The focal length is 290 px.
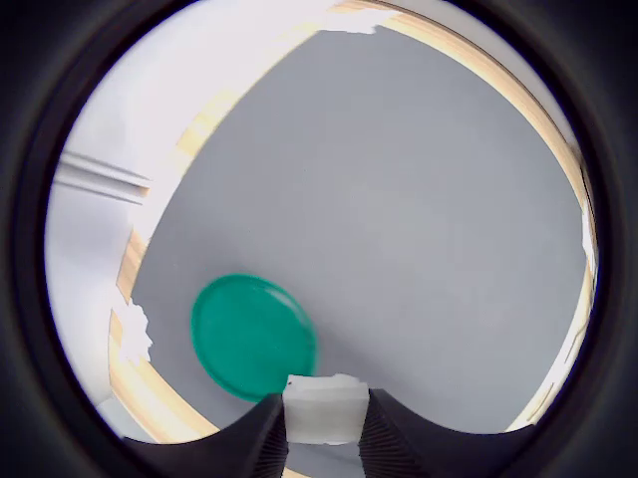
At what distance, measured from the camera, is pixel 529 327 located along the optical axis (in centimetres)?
13.8

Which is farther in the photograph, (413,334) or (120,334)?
(120,334)

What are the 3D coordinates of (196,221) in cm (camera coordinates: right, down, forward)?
(-8.5, -1.7, 17.5)

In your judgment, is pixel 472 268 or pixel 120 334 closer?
pixel 472 268

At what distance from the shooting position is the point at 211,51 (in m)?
0.135

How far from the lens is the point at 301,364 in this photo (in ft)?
0.508

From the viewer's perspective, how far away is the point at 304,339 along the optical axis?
156mm

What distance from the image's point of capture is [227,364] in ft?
0.526

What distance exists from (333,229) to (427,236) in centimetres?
5.5

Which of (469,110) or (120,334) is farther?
(120,334)

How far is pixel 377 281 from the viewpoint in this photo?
157mm

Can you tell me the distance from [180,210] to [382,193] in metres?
0.138

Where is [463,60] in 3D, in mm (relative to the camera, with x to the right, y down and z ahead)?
(140, -186, 159)

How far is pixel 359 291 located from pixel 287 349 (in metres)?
0.054

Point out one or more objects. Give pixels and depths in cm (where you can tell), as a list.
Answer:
- white terminal (325,408)
- green lid (253,337): 16.0 cm

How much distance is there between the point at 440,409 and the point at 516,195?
165 mm

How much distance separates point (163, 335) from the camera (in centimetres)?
17.3

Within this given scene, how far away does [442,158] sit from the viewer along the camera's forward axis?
15.7cm
